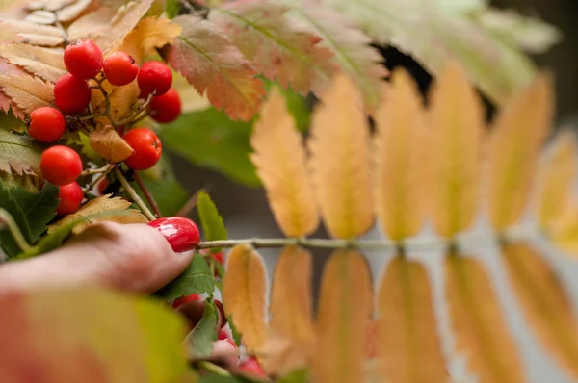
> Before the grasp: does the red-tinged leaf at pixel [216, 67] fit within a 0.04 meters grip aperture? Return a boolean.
True
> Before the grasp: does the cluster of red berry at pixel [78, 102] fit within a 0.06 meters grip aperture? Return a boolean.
True
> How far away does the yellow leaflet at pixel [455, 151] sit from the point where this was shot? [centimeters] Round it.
Estimated at 19 centimeters.
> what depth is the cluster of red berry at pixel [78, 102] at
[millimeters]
232 millimeters or so.
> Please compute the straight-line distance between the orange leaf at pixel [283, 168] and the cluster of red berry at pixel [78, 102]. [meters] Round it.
About 0.07 meters, straight-line.
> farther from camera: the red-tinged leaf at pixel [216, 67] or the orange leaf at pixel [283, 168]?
The red-tinged leaf is farther.
